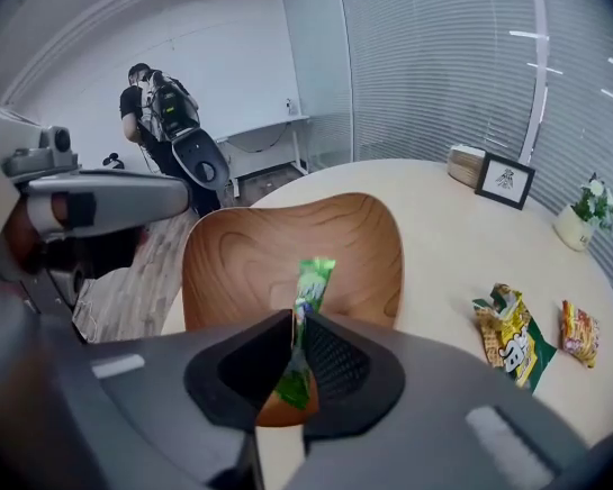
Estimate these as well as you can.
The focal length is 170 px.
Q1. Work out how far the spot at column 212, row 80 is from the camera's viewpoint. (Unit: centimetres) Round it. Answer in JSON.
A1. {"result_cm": 123}

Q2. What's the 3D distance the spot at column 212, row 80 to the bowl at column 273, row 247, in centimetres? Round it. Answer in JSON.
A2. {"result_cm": 230}

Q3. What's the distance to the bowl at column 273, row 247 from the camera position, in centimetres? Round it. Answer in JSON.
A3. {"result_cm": 24}

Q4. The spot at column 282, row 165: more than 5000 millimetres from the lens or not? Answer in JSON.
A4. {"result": false}

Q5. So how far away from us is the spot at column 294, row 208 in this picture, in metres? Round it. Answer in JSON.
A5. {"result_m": 0.25}

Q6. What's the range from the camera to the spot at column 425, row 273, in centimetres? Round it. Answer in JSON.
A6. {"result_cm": 21}

